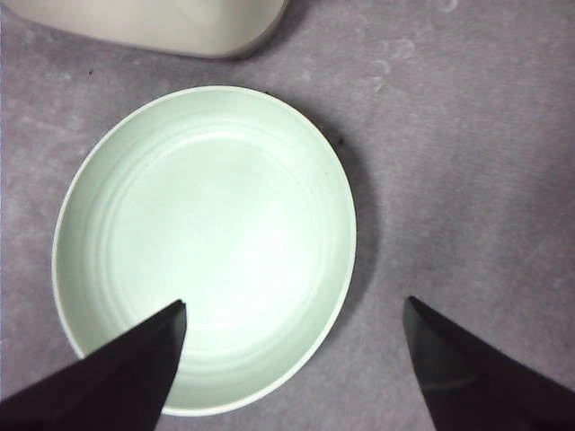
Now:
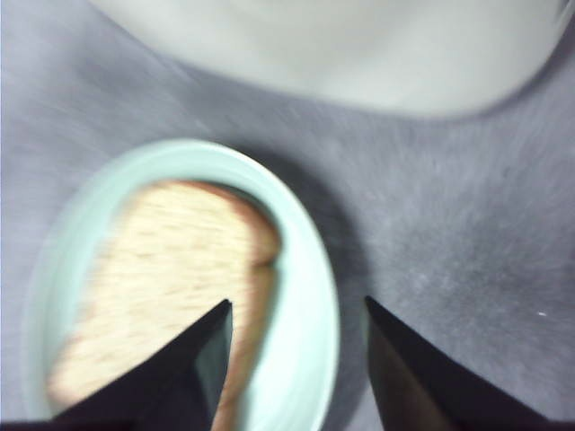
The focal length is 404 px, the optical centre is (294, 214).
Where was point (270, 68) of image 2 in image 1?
[103, 23]
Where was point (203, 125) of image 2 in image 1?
[62, 75]
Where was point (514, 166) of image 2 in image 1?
[269, 89]
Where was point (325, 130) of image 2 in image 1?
[154, 73]
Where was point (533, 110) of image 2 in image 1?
[280, 54]
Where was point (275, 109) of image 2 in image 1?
[118, 60]
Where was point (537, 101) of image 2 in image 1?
[282, 48]
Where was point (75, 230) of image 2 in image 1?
out of view
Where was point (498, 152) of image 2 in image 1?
[260, 81]
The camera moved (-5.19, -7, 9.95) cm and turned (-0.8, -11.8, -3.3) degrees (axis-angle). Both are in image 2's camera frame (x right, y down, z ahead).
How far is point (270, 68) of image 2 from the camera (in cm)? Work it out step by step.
Same point in image 1: (103, 23)
Lens distortion: small
With the camera's turn undone = (103, 23) rotated by (0.8, 11.8, 3.3) degrees = (206, 22)
Disparity in x = 206 - 270 = -64 px
Pixels from centre = 206 - 294 = -88 px
Depth = (focal length × move right - pixels from centre × move ahead) / disparity = (404 × (-5.19) - (-88) × 9.95) / (-64) = (-2096.76 - (-875.6)) / (-64) = -1221.16 / (-64) = 19.1 cm
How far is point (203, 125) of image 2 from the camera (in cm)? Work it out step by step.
Same point in image 1: (62, 75)
Lens distortion: small
With the camera's turn undone = (62, 75) rotated by (0.8, 11.8, 3.3) degrees = (169, 71)
Disparity in y = 71 - 125 = -54 px
Pixels from centre = 71 - 214 = -143 px
Depth = (focal length × move down - pixels from centre × move ahead) / disparity = (404 × (-7) - (-143) × 9.95) / (-54) = (-2828 - (-1422.85)) / (-54) = -1405.15 / (-54) = 26.0 cm
